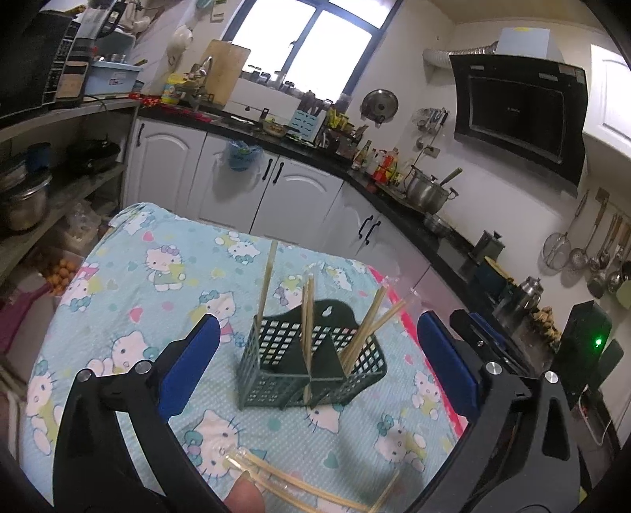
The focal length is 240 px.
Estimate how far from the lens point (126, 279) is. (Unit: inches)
13.2in

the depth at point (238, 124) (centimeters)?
126.7cm

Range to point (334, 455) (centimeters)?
25.2cm

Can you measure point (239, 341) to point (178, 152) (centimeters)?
113.6cm

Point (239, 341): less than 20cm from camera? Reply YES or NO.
NO

